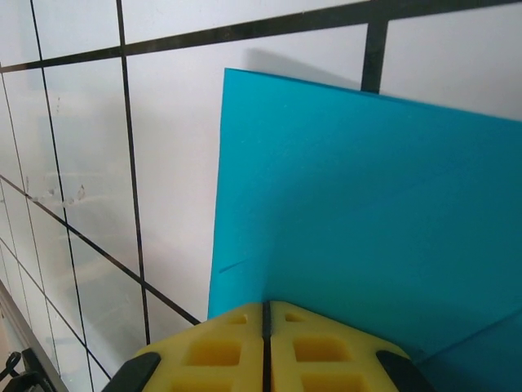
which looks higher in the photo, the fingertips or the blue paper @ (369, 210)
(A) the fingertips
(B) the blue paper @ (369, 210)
B
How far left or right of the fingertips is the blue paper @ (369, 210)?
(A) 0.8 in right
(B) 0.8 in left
A
